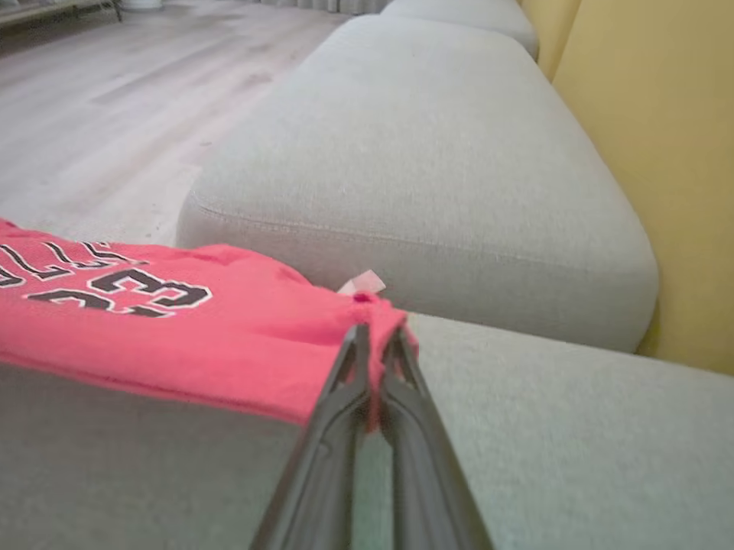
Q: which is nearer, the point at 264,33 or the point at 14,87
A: The point at 14,87, it seems.
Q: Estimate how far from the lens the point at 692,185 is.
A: About 42.6 cm.
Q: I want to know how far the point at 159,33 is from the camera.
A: About 218.4 cm from the camera.
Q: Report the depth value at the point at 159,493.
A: The point at 159,493 sits about 15.3 cm away.
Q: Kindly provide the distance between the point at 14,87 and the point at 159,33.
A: 95.6 cm or so.
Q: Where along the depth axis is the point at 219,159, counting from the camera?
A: 45.0 cm, roughly.
